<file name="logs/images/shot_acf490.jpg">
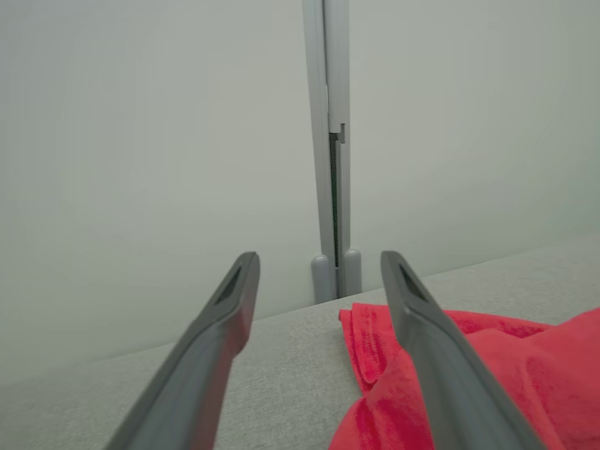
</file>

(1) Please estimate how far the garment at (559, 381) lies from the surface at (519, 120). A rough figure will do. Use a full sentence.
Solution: The direct distance between the garment at (559, 381) and the surface at (519, 120) works out to 26 inches.
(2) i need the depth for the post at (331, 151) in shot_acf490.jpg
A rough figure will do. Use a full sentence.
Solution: The post at (331, 151) in shot_acf490.jpg has a depth from the camera of 23 inches.
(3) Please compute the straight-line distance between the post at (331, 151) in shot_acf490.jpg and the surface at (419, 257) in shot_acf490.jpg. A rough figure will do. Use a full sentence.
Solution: Taking depth into account, the post at (331, 151) in shot_acf490.jpg and the surface at (419, 257) in shot_acf490.jpg are 14 inches apart.
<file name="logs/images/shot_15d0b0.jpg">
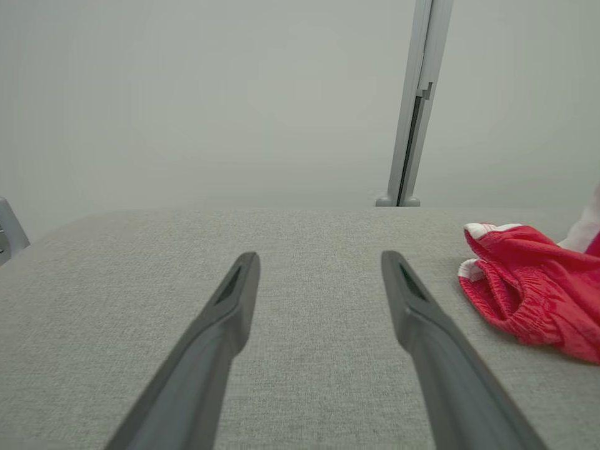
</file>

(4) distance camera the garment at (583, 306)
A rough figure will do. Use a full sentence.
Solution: Along the camera's viewing axis, the garment at (583, 306) is 8 inches out.
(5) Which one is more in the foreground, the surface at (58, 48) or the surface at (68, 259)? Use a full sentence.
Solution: Of the two, the surface at (58, 48) and the surface at (68, 259), the one nearest the camera is the surface at (68, 259).
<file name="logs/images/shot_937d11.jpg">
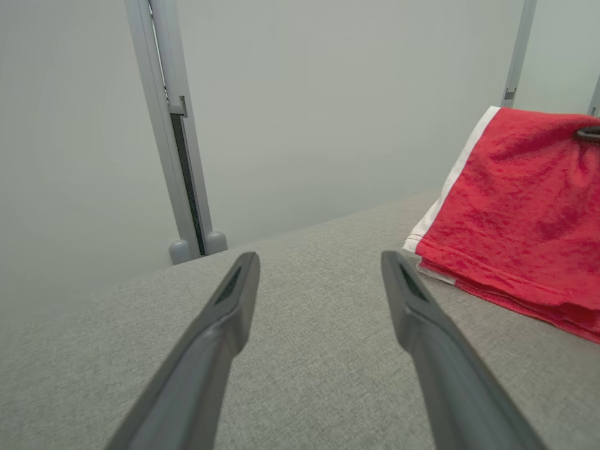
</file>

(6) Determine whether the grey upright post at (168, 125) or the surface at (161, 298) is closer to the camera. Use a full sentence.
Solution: Of the grey upright post at (168, 125) and the surface at (161, 298), the camera is closer to the surface at (161, 298).
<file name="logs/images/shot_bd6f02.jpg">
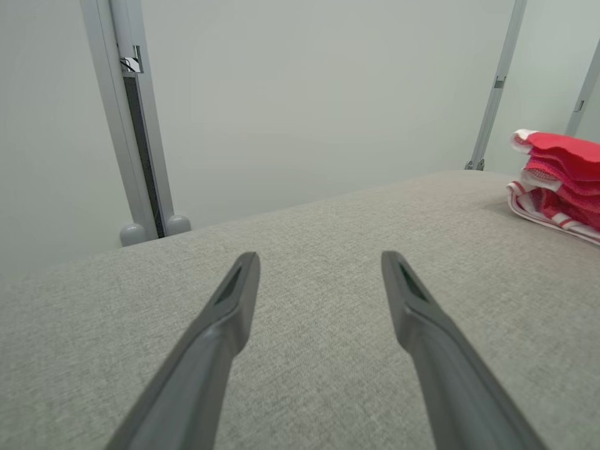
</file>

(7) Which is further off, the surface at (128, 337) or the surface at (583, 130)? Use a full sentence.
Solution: Of the surface at (128, 337) and the surface at (583, 130), the more remote from the camera is the surface at (583, 130).
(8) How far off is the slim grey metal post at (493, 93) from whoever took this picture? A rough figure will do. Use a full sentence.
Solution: From the viewpoint of this photo, the slim grey metal post at (493, 93) is 36 inches away.
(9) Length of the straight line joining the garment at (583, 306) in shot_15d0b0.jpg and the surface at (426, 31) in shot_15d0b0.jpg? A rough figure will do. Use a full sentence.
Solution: In the real scene, the garment at (583, 306) in shot_15d0b0.jpg and the surface at (426, 31) in shot_15d0b0.jpg are separated by 24 inches, point to point.
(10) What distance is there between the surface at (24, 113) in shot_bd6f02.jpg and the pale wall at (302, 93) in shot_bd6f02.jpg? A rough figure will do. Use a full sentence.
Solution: distance from the surface at (24, 113) in shot_bd6f02.jpg to the pale wall at (302, 93) in shot_bd6f02.jpg is roughly 17 inches
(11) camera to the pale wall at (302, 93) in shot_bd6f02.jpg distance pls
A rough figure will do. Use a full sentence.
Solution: The z-distance from the camera to the pale wall at (302, 93) in shot_bd6f02.jpg is 24 inches.
